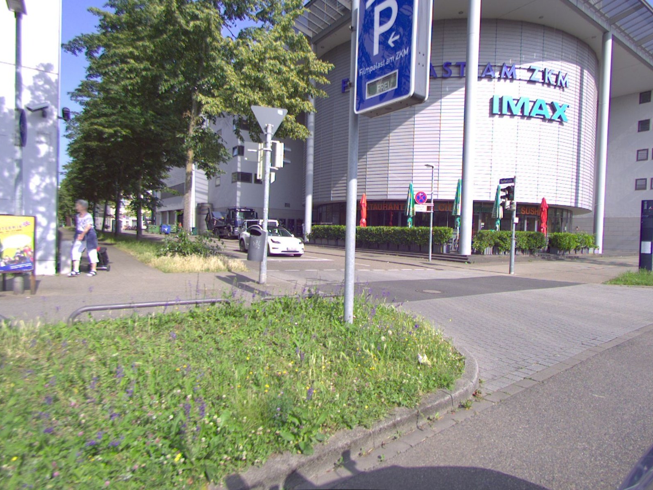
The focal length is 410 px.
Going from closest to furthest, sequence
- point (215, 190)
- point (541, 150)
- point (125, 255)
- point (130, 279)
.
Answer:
point (130, 279) → point (125, 255) → point (541, 150) → point (215, 190)

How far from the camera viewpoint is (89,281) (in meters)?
8.64

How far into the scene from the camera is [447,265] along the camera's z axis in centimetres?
1763

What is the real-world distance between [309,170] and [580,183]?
70.5 feet

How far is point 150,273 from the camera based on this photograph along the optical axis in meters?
10.4

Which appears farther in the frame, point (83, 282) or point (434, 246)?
point (434, 246)

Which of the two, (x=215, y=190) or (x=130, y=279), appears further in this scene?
(x=215, y=190)

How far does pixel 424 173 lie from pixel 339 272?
62.2ft

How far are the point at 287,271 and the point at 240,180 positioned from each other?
36.9 meters

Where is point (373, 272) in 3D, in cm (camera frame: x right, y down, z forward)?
(156, 87, 1328)

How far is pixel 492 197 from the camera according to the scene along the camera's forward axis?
28.5m

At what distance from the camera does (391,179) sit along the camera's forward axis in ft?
99.4

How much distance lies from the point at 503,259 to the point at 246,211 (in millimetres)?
28077

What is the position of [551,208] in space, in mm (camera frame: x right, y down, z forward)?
(18388, -2839, 32384)

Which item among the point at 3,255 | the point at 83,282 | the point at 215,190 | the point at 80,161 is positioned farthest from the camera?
the point at 215,190

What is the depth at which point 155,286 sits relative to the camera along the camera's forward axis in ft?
27.7

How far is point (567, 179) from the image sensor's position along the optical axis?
30.1 metres

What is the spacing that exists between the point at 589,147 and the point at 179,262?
33659 mm

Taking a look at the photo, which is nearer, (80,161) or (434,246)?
(434,246)

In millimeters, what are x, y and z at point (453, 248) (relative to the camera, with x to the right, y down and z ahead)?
(7861, 185, 24754)

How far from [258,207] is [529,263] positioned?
34.6 meters

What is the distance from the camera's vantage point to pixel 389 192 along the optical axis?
30416 mm

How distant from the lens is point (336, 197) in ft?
110
